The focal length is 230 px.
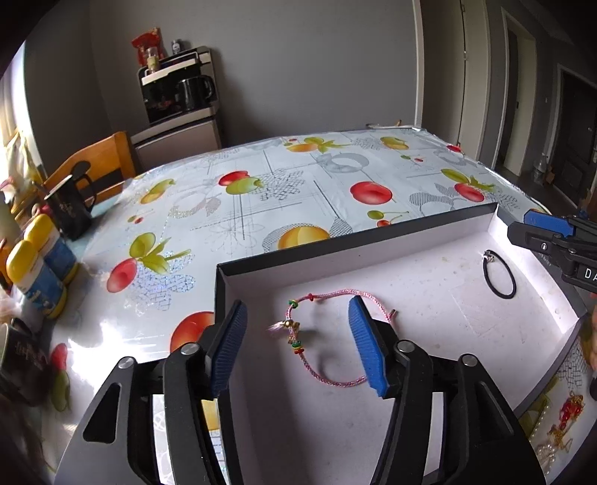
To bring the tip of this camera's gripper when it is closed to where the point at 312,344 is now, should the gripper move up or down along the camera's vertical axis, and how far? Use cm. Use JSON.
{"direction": "down", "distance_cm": 3.2}

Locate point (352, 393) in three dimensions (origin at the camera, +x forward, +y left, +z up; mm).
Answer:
(119, -33, -91)

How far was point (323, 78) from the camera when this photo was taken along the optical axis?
1050 mm

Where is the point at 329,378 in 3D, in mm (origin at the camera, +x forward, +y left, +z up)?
(128, -19, -84)

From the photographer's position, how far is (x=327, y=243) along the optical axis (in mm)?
167

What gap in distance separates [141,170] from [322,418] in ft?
3.64

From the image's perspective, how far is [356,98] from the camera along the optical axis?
3.819 ft

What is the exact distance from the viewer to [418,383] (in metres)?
0.06

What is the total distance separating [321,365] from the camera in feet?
0.45

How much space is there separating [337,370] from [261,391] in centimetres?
5.1

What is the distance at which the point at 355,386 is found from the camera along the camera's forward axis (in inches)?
4.79

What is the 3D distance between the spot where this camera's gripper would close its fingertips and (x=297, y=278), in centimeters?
5.0

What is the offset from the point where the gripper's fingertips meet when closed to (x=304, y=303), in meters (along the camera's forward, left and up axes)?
(0.042, -0.004, -0.009)

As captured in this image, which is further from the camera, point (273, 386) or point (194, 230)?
point (194, 230)

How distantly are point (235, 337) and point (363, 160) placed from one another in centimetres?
35.2

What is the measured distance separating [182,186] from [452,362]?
0.43 metres

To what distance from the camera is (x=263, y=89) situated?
3.394 feet

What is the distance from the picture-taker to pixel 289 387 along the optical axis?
4.98 inches

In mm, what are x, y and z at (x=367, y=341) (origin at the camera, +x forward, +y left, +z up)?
(85, -28, -38)

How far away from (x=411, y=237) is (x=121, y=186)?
1.948ft

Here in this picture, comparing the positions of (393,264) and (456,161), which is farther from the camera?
(456,161)

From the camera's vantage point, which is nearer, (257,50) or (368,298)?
(368,298)

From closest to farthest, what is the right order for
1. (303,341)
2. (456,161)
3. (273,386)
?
(273,386)
(303,341)
(456,161)

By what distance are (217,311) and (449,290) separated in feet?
0.59

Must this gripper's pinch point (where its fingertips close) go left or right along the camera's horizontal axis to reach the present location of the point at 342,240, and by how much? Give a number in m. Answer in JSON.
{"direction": "right", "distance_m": 0.033}

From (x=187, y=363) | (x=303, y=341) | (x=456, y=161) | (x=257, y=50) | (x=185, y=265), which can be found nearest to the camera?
(x=187, y=363)

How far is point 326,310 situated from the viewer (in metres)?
0.17
